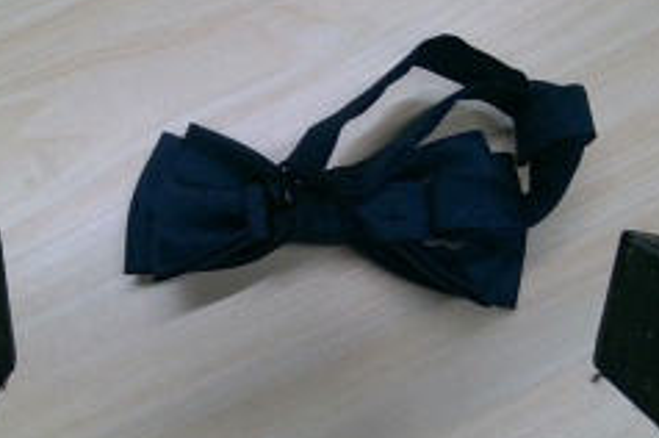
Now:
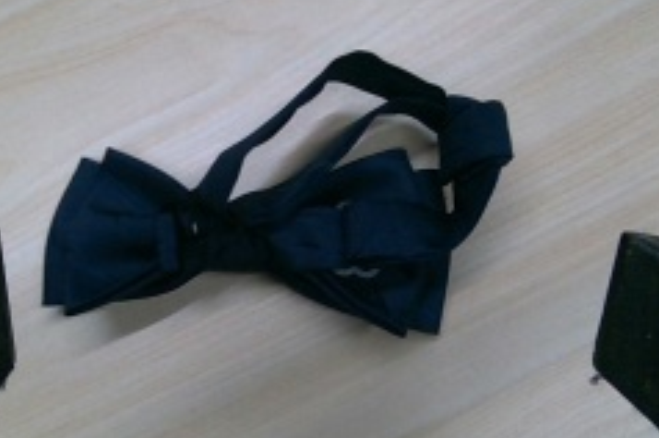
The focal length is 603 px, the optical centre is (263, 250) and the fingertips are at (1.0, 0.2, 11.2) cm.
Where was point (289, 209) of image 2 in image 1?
[377, 182]
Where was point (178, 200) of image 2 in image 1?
[266, 173]
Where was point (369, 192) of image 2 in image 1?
[452, 169]
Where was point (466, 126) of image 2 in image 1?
[547, 108]
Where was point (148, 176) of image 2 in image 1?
[232, 150]
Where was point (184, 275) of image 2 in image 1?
[268, 246]
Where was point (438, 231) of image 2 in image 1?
[521, 207]
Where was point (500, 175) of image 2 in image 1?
[583, 154]
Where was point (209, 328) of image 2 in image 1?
[289, 299]
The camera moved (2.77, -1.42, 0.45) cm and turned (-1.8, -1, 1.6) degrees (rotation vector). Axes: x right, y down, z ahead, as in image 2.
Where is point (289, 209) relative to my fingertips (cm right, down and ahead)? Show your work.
In image 1: (377, 182)
Lens distortion: small
Corrected for the turn = (377, 182) rotated by (1.8, 1, -1.6) degrees = (386, 159)
Parallax in x = 386 − 289 = 97 px
Pixels from centre = 386 − 263 = 123 px
Depth = (focal length × move right − pixels from centre × move ahead) ÷ parallax = (603 × 2.77 − 123 × 0.45) ÷ 97 = (1670.31 − 55.35) ÷ 97 = 1614.96 ÷ 97 = 16.6 cm
Right of the camera = (x − centre x) × depth ÷ focal length = (289 − 263) × 16.6 ÷ 603 = 0.7 cm
Down from the camera = (y − centre y) × depth ÷ focal length = (209 − 250) × 16.6 ÷ 603 = -1.1 cm
Offset = (right, down, depth) − fingertips = (0.7, -1.1, 16.6) − (1.0, 0.2, 11.2) = (-0.3, -1.3, 5.4) cm
If I closed now, would that point be between the fingertips? no
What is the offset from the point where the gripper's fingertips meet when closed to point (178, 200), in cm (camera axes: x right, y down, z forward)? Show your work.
In image 1: (266, 173)
Lens distortion: small
Corrected for the turn = (266, 173) rotated by (1.8, 1, -1.6) degrees = (274, 153)
Parallax in x = 274 − 178 = 96 px
Pixels from centre = 274 − 263 = 11 px
Depth = (focal length × move right − pixels from centre × move ahead) ÷ parallax = (603 × 2.77 − 11 × 0.45) ÷ 96 = (1670.31 − 4.95) ÷ 96 = 1665.36 ÷ 96 = 17.3 cm
Right of the camera = (x − centre x) × depth ÷ focal length = (178 − 263) × 17.3 ÷ 603 = -2.4 cm
Down from the camera = (y − centre y) × depth ÷ focal length = (200 − 250) × 17.3 ÷ 603 = -1.4 cm
Offset = (right, down, depth) − fingertips = (-2.4, -1.4, 17.3) − (1.0, 0.2, 11.2) = (-3.4, -1.6, 6.1) cm
If I closed now, would that point be between the fingertips? no
